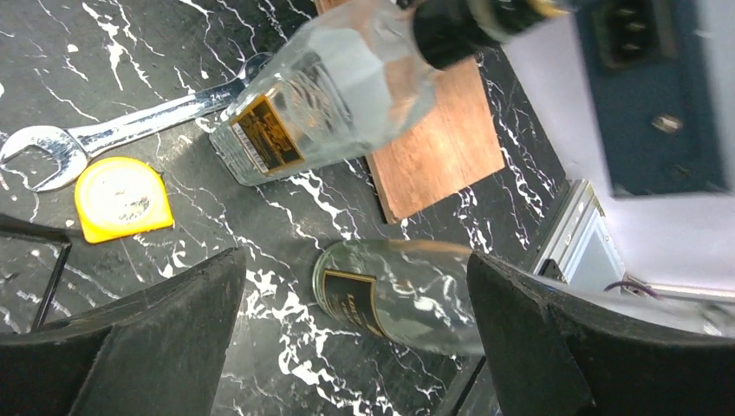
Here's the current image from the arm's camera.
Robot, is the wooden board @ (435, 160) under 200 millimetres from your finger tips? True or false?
False

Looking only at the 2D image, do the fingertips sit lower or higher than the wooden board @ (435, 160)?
Lower

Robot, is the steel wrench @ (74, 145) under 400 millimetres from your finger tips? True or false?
True

